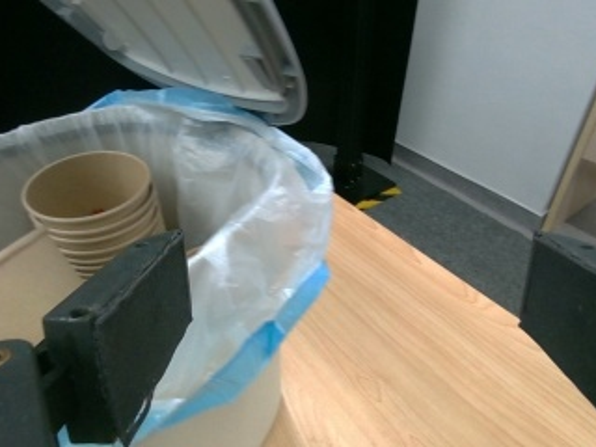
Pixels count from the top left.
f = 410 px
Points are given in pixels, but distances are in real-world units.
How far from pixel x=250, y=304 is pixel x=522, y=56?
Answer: 146cm
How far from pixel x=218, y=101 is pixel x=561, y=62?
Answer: 135cm
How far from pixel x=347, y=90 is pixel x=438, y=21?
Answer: 42cm
